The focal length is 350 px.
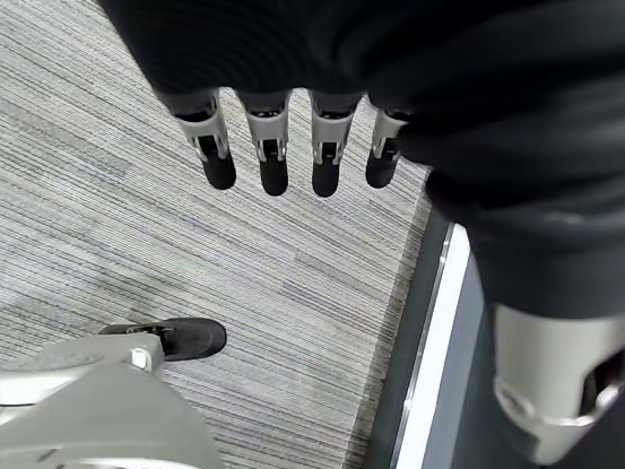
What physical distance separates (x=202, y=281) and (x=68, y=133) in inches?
11.72

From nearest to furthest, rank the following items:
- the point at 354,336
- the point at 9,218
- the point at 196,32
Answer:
the point at 196,32 → the point at 9,218 → the point at 354,336

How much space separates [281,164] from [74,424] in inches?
5.59

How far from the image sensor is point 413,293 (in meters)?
0.736

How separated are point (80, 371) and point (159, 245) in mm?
389

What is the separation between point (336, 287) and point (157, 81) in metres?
0.639

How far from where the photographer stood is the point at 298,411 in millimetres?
620

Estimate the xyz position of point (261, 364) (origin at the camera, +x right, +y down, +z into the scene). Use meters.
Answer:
(-0.091, 0.231, 0.611)

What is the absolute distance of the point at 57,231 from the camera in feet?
1.753

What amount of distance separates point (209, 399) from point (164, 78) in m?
0.589

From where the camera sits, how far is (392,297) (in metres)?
0.756

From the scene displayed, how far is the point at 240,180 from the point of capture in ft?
2.180

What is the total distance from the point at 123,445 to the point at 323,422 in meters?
0.627

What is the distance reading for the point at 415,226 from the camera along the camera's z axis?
82.0 cm

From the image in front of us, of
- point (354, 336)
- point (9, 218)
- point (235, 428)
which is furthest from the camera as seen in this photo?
point (354, 336)

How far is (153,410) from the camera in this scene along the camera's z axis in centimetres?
12.8

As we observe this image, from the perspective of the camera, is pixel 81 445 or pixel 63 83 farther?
pixel 63 83

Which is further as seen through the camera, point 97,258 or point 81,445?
point 97,258

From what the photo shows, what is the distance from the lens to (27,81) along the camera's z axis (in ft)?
1.847

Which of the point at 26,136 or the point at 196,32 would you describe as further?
the point at 26,136

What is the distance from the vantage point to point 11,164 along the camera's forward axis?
0.532 m

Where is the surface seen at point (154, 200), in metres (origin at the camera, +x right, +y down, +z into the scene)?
(-0.258, -0.053, 0.597)

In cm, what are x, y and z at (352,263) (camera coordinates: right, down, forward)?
(8.1, 6.2, 73.0)
